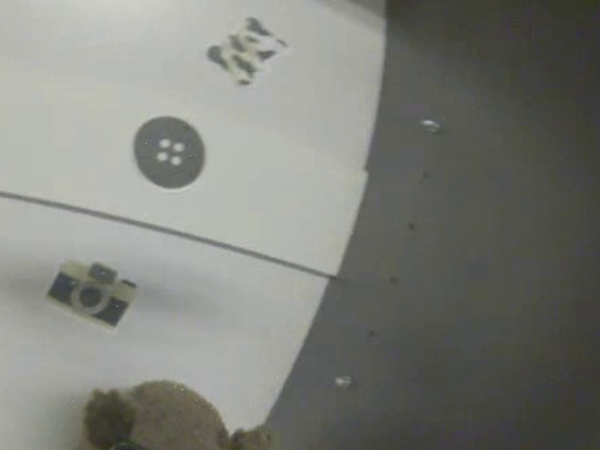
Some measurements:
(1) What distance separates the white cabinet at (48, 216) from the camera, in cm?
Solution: 18.1 cm.
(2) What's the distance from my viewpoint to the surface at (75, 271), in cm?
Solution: 18.9 cm.
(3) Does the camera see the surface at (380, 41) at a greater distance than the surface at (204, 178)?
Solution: Yes.
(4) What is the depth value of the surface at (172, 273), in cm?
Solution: 21.2 cm.
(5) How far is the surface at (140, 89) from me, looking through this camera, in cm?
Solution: 19.7 cm.
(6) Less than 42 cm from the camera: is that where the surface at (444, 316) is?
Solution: Yes.
